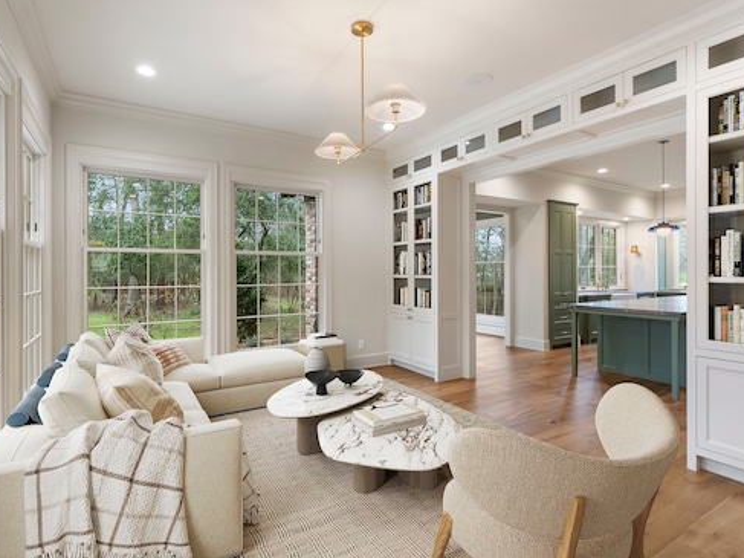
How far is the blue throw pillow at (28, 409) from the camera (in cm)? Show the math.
Opposite edges: (43, 388), (11, 427)
Real size ~ 24.2 cm
Apparent size = sqrt((43 - 11)**2 + (427 - 388)**2) = 50 px
Focal length ~ 420 px
Distance = focal length * real size / apparent size = 420 * 24.2 / 50 = 203.3 cm
